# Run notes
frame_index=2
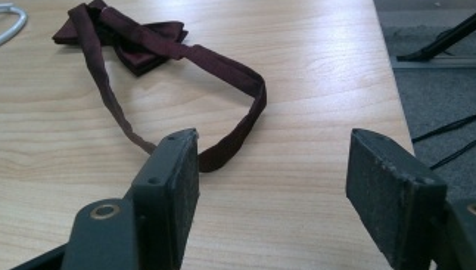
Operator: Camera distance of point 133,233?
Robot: 6.3 centimetres
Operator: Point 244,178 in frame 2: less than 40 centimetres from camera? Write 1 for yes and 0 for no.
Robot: 1
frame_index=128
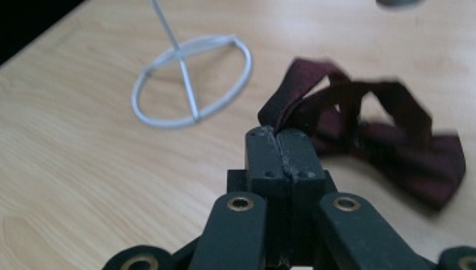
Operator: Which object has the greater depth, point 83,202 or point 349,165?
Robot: point 83,202
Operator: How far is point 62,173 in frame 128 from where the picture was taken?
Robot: 31.5 centimetres
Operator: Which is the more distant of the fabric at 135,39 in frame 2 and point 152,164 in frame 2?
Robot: the fabric at 135,39 in frame 2
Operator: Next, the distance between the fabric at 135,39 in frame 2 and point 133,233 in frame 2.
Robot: 21.1 centimetres
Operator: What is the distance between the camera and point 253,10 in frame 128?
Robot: 39.0 centimetres
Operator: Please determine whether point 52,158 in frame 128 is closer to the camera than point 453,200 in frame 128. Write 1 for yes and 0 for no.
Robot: 0
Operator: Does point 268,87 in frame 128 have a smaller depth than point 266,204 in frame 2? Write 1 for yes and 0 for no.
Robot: 0
